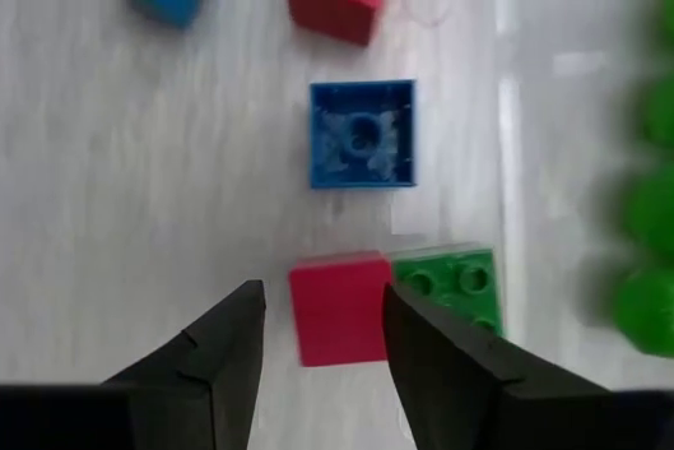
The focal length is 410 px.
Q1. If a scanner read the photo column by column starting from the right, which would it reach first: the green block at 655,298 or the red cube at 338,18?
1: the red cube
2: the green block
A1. 2

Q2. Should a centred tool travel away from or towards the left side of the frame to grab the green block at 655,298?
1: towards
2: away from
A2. 2

